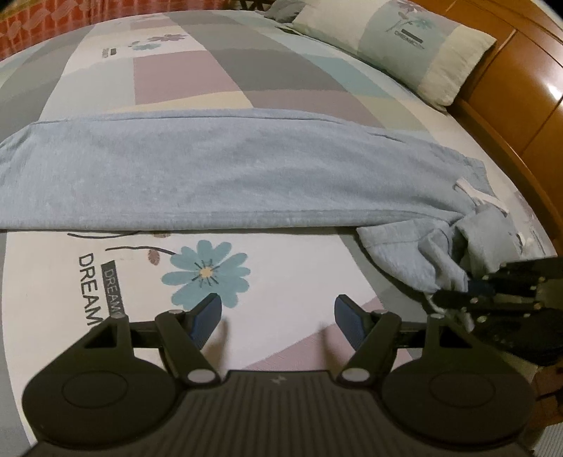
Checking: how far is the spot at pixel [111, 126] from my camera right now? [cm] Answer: I'd estimate 27.1 cm.
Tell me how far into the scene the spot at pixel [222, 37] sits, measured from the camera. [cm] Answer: Roughly 54.9 cm from the viewpoint.
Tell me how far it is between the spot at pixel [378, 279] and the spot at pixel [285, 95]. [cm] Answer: Estimated: 33.3 cm.
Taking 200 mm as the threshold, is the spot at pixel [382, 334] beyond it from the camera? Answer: No
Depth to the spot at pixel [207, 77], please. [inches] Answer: Somewhere near 15.2 in.
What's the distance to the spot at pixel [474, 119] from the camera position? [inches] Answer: The depth is 24.2 in.
